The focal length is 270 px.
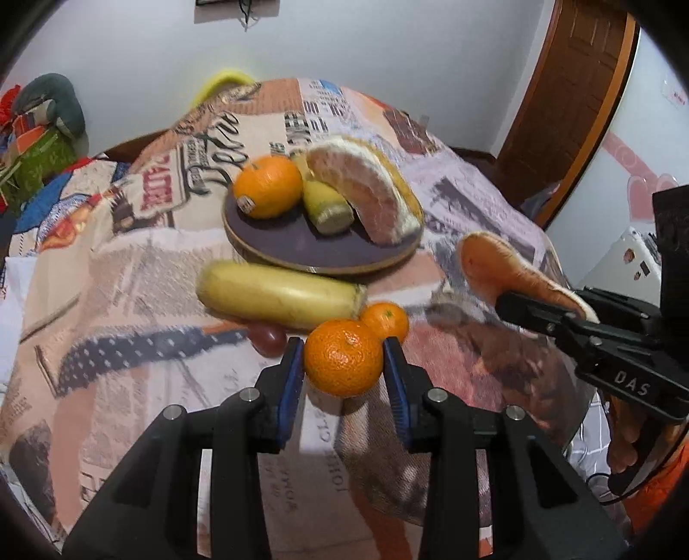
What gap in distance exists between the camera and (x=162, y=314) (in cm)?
15.3

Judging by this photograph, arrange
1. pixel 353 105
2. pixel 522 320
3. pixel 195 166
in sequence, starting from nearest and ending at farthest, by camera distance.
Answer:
pixel 522 320 → pixel 195 166 → pixel 353 105

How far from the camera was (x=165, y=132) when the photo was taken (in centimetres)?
60.2

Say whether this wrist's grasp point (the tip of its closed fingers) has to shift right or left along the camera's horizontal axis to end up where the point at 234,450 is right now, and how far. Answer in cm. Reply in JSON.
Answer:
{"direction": "left", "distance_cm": 2.8}

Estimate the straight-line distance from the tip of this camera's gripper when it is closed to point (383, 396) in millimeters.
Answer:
46

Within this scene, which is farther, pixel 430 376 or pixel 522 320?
pixel 430 376

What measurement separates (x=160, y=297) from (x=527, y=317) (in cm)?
23.9

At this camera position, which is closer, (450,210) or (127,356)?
(127,356)

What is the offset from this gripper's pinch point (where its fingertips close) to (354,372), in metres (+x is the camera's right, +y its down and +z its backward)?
(0.004, 0.004, 0.028)

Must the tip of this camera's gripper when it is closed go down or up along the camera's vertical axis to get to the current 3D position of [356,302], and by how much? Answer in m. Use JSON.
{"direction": "up", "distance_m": 0.020}

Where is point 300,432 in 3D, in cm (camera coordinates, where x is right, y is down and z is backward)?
(-2.5, 8.4, -12.5)

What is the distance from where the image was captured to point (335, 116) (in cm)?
47.0

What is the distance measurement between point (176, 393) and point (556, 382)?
10.92 inches

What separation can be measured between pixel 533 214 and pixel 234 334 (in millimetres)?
1878

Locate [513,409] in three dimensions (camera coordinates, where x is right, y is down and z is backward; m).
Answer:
(0.054, 0.042, -0.064)

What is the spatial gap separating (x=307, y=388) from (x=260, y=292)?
0.208ft

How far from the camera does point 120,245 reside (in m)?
0.18

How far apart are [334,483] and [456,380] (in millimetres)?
101

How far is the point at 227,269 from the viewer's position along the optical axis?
15.7cm

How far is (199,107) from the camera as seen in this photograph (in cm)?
49.6

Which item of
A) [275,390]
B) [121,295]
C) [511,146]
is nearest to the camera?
[275,390]

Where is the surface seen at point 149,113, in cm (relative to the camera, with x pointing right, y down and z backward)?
(-103.6, -86.9, -90.2)

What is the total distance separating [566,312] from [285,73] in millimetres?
1519

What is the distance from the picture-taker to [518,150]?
1.67 m

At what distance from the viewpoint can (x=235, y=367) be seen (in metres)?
0.15

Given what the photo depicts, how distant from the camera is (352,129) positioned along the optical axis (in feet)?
1.49

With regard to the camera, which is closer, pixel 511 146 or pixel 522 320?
pixel 522 320
